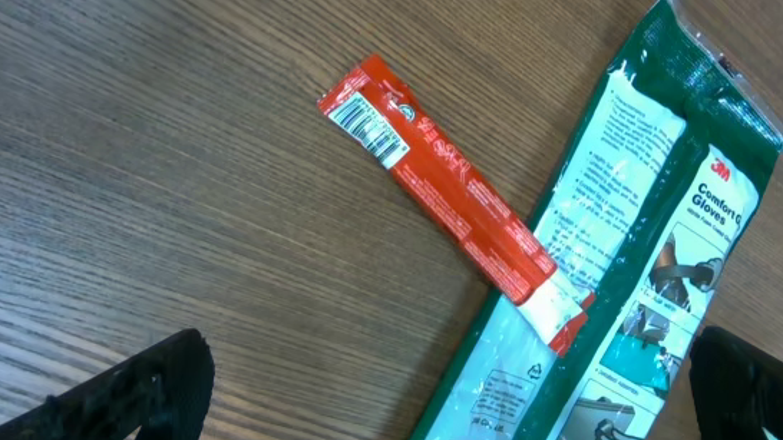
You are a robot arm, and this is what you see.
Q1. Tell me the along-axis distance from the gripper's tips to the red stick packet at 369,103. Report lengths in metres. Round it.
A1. 0.12 m

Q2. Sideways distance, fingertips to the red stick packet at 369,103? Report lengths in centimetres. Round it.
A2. Left by 3 cm

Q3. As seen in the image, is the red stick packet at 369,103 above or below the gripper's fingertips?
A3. Above

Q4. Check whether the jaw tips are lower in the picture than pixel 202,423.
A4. No

